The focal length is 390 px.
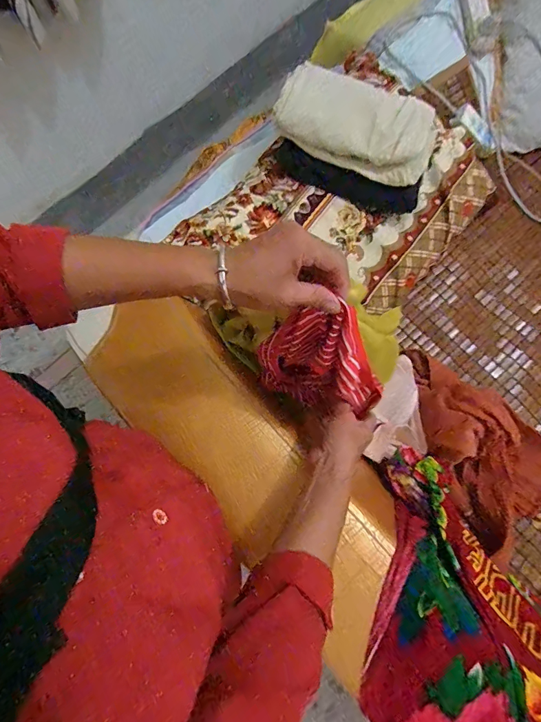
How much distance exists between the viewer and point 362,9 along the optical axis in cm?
104.6

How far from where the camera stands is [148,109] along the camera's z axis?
1.350 metres

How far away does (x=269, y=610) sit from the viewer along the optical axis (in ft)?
1.038

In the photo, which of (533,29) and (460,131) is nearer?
(460,131)

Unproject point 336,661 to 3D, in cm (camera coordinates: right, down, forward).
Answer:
(7.5, 33.8, 44.1)

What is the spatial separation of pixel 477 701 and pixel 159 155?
1732 millimetres

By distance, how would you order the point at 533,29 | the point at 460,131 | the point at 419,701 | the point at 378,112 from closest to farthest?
1. the point at 419,701
2. the point at 378,112
3. the point at 460,131
4. the point at 533,29

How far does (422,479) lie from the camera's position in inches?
23.85

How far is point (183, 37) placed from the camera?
1.241m

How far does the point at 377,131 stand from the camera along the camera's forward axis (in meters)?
0.654

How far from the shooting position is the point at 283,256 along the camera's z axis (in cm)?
31.0

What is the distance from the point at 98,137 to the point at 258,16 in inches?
28.15

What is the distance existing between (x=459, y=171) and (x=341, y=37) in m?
0.598

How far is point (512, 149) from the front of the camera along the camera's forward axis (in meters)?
0.976

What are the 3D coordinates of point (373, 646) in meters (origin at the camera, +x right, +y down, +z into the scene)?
(0.116, 0.320, 0.439)

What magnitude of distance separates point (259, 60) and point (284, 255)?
5.298ft

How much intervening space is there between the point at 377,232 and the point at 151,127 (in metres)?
1.096

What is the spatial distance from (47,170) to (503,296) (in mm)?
1419

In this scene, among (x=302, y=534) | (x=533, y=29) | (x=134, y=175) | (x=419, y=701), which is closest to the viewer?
(x=302, y=534)

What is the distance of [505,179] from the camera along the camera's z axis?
3.107 feet

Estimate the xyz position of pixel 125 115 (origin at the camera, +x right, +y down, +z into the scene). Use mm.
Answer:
(-489, -828, 1320)

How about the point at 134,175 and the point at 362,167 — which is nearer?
the point at 362,167

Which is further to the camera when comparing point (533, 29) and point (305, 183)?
point (533, 29)
